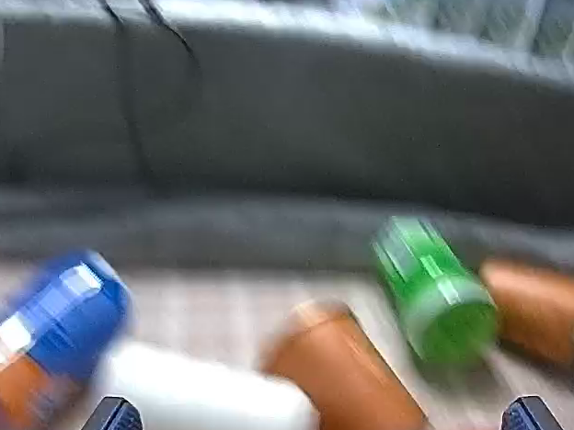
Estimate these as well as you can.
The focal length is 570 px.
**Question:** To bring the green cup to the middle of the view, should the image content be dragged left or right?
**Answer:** Left.

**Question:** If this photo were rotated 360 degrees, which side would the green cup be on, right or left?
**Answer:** Right.

